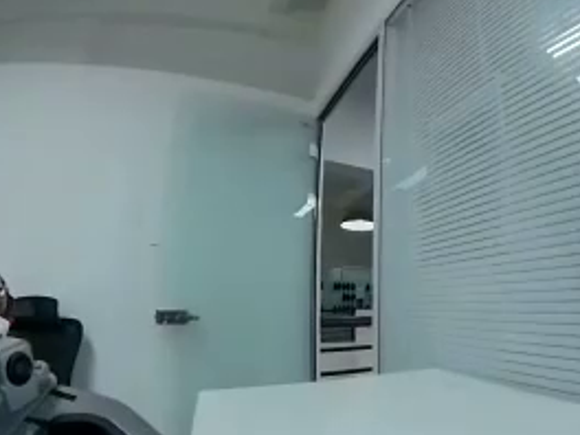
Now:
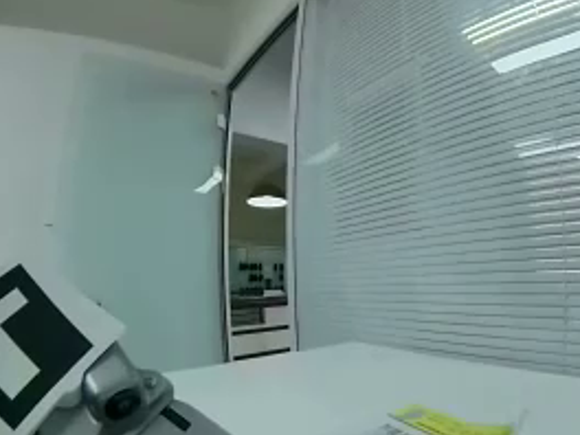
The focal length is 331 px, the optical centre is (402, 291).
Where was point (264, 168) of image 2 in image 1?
[356, 193]
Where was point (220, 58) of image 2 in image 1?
[311, 91]
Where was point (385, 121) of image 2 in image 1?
[468, 144]
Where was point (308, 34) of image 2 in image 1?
[389, 61]
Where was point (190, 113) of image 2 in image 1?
[283, 144]
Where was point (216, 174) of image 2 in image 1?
[309, 200]
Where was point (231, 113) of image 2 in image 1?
[323, 142]
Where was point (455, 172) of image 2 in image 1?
[542, 194]
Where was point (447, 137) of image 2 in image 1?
[531, 157]
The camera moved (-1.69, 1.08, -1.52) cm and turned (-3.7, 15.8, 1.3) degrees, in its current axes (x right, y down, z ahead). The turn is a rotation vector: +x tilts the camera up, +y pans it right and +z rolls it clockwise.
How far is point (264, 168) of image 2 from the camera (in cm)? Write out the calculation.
In image 1: (356, 193)
Lens distortion: too large to triangulate
Estimated depth ≈ 239.4 cm
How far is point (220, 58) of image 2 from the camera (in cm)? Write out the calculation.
In image 1: (311, 91)
Lens distortion: too large to triangulate
Estimated depth ≈ 169.5 cm
